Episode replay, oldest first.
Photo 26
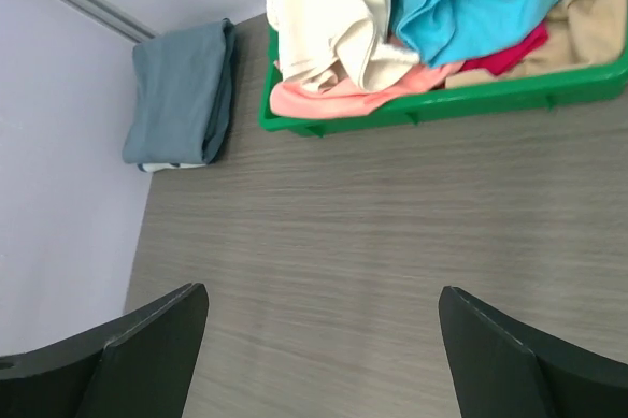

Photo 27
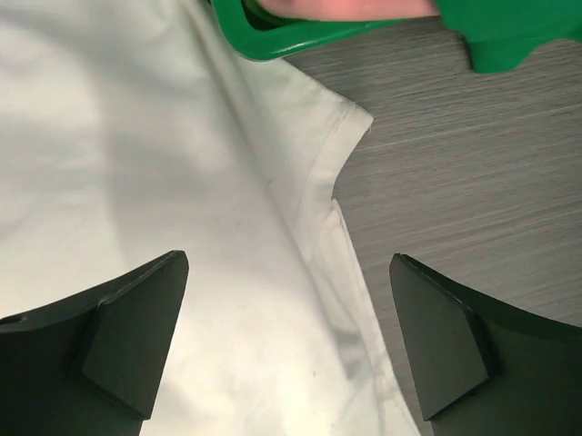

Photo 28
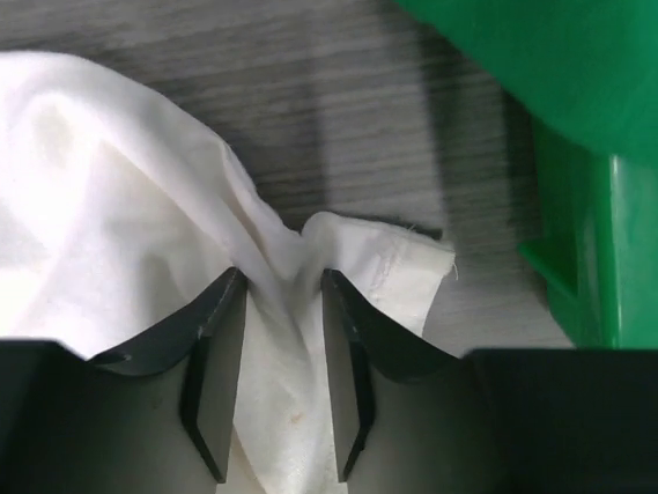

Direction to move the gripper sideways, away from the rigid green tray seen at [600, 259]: left.
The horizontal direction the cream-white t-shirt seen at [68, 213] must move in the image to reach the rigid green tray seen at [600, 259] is right.
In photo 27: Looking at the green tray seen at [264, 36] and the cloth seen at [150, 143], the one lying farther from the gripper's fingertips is the cloth.
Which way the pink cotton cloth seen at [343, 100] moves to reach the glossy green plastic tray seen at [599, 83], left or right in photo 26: right.
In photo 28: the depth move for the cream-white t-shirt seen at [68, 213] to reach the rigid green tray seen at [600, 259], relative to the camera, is closer
